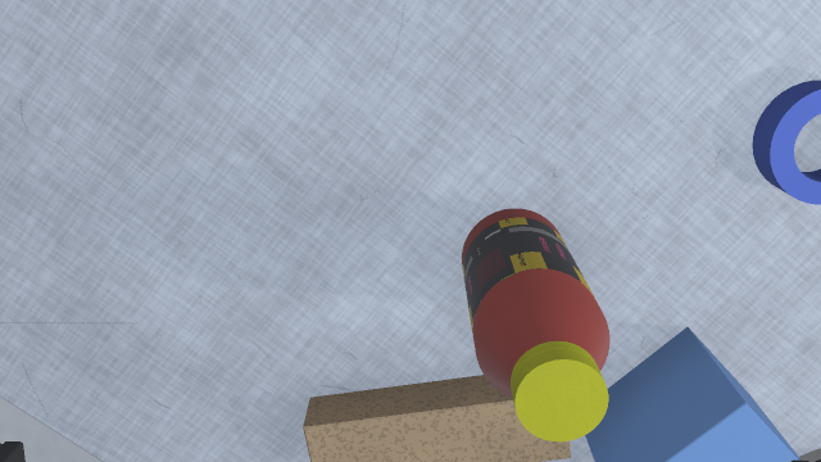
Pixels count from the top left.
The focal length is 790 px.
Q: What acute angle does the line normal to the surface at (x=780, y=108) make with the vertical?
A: About 89 deg
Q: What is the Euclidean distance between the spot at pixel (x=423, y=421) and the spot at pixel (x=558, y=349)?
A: About 13.8 cm
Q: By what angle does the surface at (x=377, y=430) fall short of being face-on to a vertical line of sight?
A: About 0 deg
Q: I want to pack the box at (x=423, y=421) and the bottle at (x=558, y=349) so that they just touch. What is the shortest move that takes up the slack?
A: About 3.5 cm
